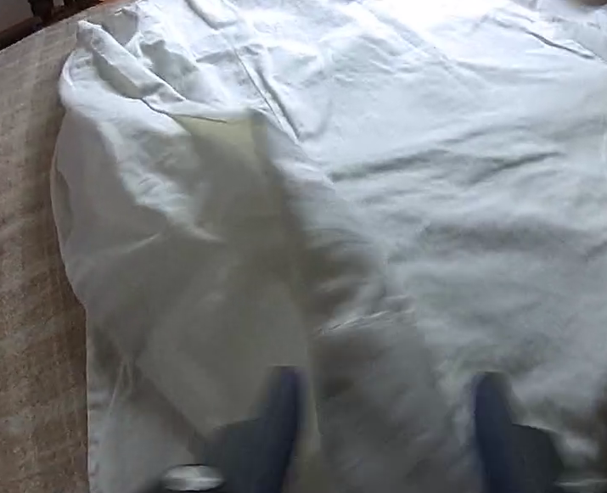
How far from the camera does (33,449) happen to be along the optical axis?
186mm

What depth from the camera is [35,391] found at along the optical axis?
0.203m

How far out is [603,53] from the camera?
0.317m

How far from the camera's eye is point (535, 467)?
0.249ft

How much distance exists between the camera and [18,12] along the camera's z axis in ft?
1.645

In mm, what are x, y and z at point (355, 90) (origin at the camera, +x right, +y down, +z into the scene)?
(30, -95, 308)

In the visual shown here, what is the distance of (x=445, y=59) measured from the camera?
325mm

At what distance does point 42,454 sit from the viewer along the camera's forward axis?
18.5cm

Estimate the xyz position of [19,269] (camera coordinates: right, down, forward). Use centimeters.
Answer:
(-15.2, 1.2, 24.9)

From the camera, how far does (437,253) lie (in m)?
0.209

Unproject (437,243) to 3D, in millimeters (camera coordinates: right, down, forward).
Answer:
(55, -1, 213)

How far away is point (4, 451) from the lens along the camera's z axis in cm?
18.5
